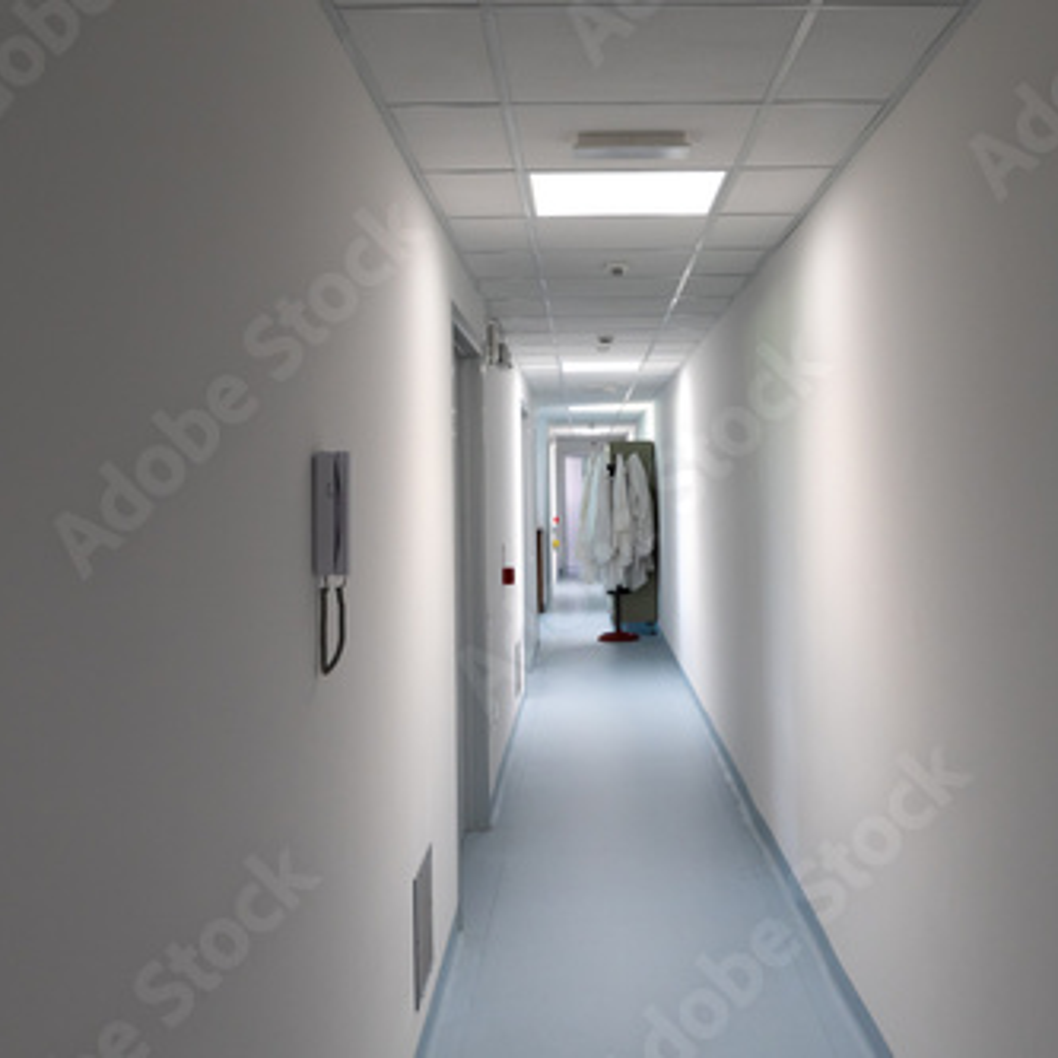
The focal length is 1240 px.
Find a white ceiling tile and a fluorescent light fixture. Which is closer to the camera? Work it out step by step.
White ceiling tile: pixel (633, 119), depth ≈ 314.2 cm
Fluorescent light fixture: pixel (624, 192), depth ≈ 375.8 cm
Compare the depths: 314.2 < 375.8
Answer: white ceiling tile
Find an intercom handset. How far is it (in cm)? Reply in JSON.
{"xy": [332, 541], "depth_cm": 244.0}
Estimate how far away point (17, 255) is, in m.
1.52
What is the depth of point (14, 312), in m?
1.51
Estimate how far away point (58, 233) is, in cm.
158.2
